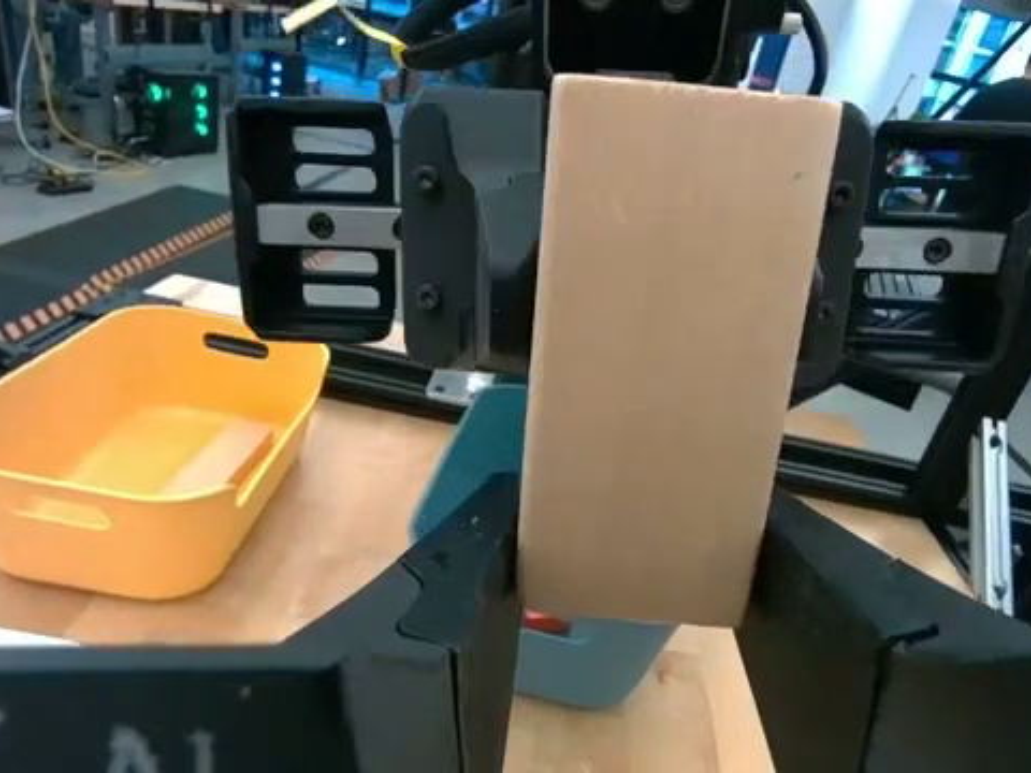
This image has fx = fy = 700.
* **the pale wooden block at (688, 164) real-world length:** 0.06 m.
* **width of the pale wooden block at (688, 164) in scene:** 0.03 m.
* **camera proximity the pale wooden block at (688, 164) vs the pale wood block at (226, 460):** The pale wooden block.
* **the pale wooden block at (688, 164) → the pale wood block at (226, 460) length:** 0.45 m.
